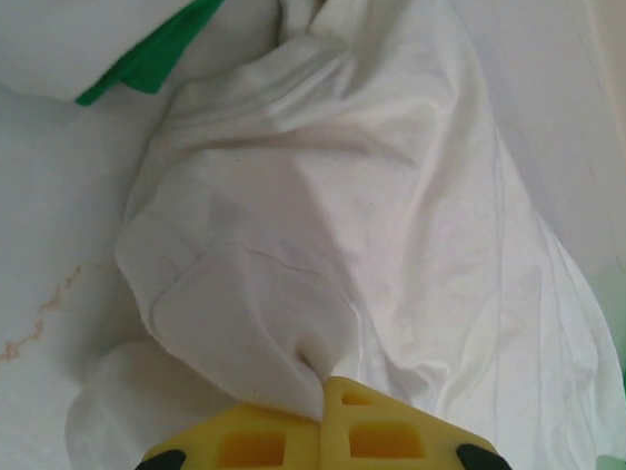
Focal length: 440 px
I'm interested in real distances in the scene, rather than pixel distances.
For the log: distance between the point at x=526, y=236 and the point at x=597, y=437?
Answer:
approximately 32 centimeters
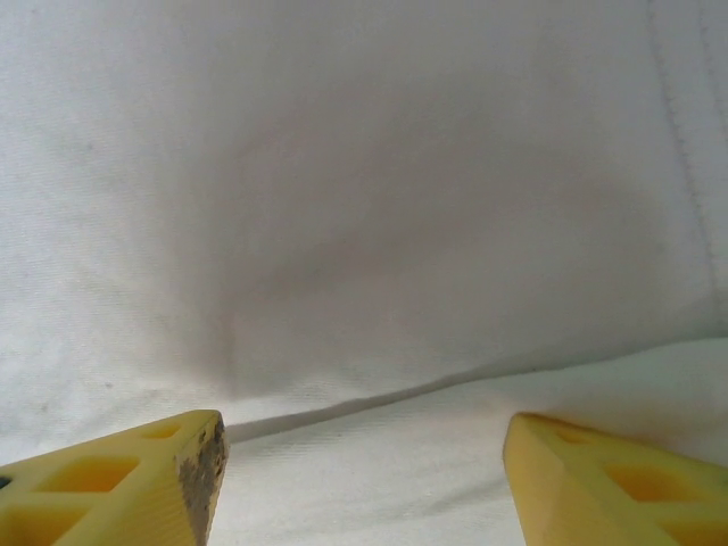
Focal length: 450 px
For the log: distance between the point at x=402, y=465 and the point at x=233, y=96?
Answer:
approximately 9 centimeters
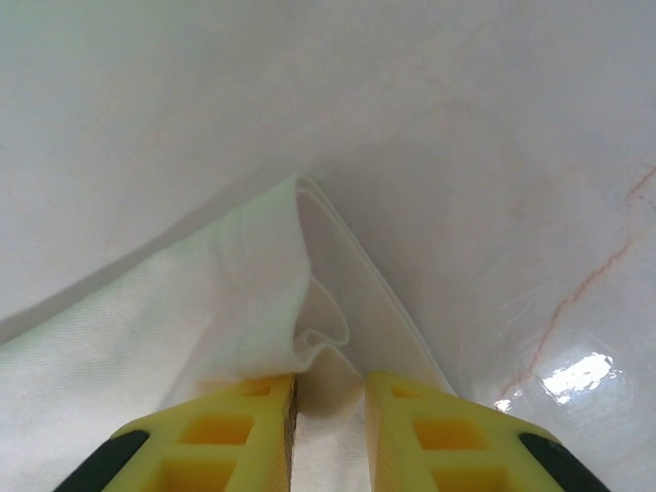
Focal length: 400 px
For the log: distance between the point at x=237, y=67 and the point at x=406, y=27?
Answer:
approximately 4 centimeters
